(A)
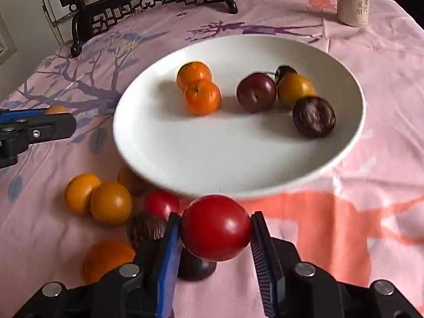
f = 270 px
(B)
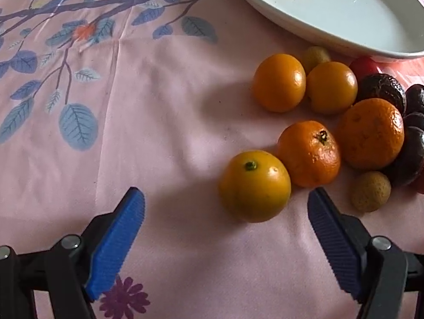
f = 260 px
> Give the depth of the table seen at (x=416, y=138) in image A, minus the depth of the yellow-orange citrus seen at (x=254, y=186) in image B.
0.099 m
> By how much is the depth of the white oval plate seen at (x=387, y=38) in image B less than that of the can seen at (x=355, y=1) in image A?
0.147 m
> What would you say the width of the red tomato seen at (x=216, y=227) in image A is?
roughly 0.029 m
